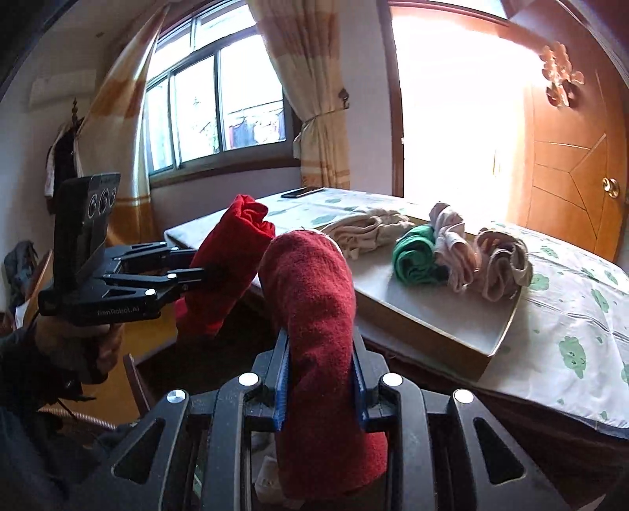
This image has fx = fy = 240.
[request] What's the straight distance from the green roll seen at (415, 258) over to the dark red rolled underwear seen at (315, 299)? [meters] Leave out the unit.
[reply] 0.185
[request] What's the straight distance from the shallow cardboard tray seen at (425, 334) over to the point at (186, 102)? [meters] Leave out the unit.
[reply] 2.050
[request] What's the straight distance from the point at (223, 120) over to the point at (314, 403)? [meters] Leave out the unit.
[reply] 1.729
[request] What's the straight distance from the point at (293, 185) over to the point at (397, 342)? [meters] Leave out the unit.
[reply] 1.201
[request] What's the straight distance from the point at (478, 386) over to the point at (242, 96)? [meters] Leave out the unit.
[reply] 1.696
[request] Guess how far the dark red rolled underwear seen at (315, 299) is from the lens. [meters] Leave out the unit.
[reply] 0.107
